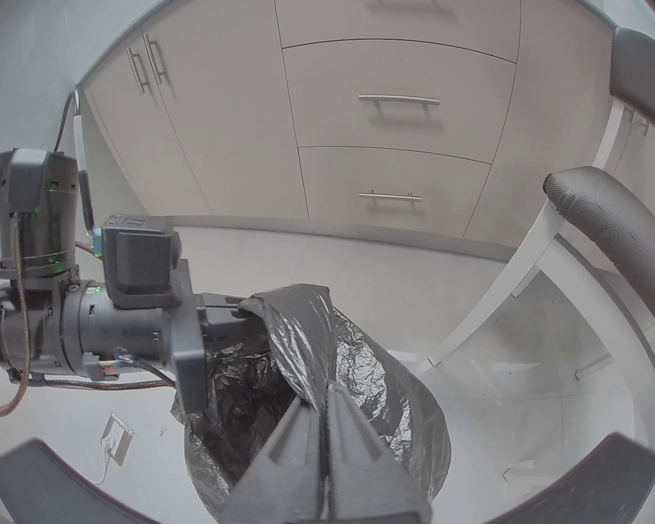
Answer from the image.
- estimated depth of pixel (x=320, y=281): 61.4 cm
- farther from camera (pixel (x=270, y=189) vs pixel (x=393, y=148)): pixel (x=270, y=189)
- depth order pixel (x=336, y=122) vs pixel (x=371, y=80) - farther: pixel (x=336, y=122)
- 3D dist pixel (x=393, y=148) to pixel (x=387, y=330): 42.4 cm
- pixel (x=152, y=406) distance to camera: 36.6 cm
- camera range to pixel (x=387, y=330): 49.3 cm
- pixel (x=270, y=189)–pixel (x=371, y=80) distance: 37.9 cm
